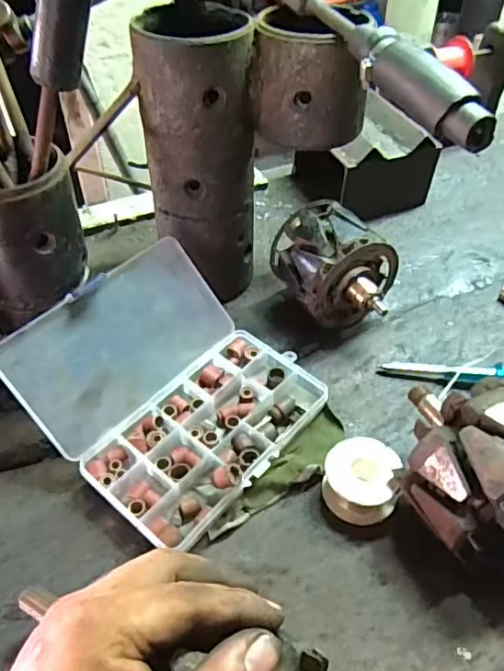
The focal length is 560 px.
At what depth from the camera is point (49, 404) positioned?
397 millimetres

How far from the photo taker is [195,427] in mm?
413

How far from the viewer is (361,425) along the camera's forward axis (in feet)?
1.468

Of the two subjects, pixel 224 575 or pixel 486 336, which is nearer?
pixel 224 575

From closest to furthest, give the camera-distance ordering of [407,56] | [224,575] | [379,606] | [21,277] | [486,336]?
1. [224,575]
2. [407,56]
3. [379,606]
4. [21,277]
5. [486,336]

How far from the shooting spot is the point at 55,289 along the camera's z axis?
40.5 centimetres

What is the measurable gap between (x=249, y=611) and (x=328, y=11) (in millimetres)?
376

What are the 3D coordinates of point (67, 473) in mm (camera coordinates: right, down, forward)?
(-137, 103, 414)

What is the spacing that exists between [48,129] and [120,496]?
244 mm

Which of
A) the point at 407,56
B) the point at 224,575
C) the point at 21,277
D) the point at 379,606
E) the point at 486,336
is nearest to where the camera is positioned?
the point at 224,575

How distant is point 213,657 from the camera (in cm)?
21.8

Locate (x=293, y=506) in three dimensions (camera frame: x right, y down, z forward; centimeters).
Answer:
(3.0, 12.3, 40.0)

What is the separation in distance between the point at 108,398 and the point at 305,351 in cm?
17.8

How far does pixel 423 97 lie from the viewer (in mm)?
304

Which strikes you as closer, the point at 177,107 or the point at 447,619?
the point at 447,619

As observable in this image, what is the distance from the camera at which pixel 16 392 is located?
38.5 cm

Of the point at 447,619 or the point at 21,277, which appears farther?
the point at 21,277

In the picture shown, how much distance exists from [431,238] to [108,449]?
0.409 metres

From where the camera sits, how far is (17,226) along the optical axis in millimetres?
365

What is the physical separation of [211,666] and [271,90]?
1.214ft

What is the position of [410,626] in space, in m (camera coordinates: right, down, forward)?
(0.098, 0.179, 0.342)

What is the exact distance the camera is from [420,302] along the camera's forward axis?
54.0 cm

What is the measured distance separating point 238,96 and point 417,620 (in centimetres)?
37.6
